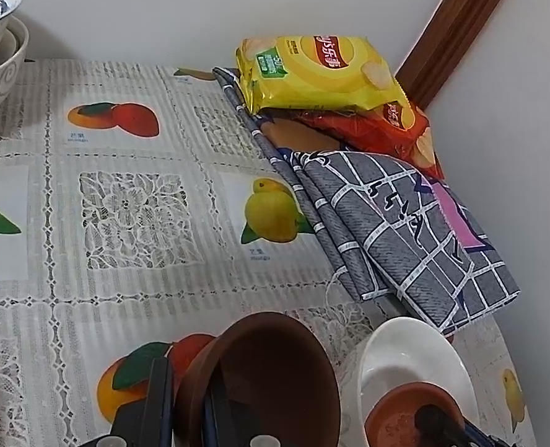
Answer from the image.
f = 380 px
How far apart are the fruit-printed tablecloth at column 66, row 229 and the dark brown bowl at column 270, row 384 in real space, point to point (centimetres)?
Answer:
16.7 cm.
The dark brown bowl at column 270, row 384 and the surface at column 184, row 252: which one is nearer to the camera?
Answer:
The dark brown bowl at column 270, row 384.
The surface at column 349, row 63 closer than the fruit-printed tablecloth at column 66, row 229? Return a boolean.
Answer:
False
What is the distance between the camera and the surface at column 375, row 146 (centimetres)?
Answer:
44.4 cm.
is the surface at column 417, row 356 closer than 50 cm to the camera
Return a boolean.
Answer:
True
